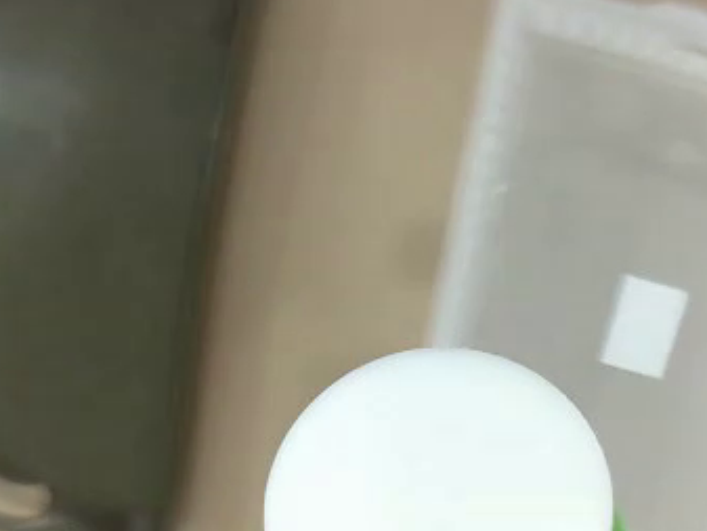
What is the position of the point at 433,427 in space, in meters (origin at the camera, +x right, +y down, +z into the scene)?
(0.012, 0.024, 0.113)

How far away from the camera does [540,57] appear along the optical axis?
0.377 m

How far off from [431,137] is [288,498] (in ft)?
1.006

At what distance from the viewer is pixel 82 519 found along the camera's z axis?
47.2 cm

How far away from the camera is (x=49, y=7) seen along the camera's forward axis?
423 mm

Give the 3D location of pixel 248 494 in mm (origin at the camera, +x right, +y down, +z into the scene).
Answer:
(-67, 141, 457)

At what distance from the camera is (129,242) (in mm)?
439

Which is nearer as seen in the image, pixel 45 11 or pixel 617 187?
pixel 617 187

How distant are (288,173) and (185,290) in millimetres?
92

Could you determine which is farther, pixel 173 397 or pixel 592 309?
pixel 173 397

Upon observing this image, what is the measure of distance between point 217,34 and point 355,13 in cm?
7.7

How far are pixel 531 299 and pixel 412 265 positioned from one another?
0.220 ft

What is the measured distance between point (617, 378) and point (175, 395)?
259mm

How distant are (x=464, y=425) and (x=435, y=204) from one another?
0.296m

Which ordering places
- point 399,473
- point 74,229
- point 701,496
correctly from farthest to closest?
point 74,229 → point 701,496 → point 399,473

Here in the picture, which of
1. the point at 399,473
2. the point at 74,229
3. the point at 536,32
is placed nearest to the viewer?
the point at 399,473

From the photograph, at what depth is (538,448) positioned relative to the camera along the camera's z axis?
0.365 ft

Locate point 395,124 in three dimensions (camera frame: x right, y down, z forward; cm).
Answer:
(2.1, -7.5, 39.9)

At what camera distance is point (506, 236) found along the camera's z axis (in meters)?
0.397

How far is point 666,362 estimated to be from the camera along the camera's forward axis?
0.391 m

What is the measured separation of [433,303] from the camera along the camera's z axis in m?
0.413

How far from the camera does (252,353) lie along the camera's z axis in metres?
0.439

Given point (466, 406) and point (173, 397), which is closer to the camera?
point (466, 406)
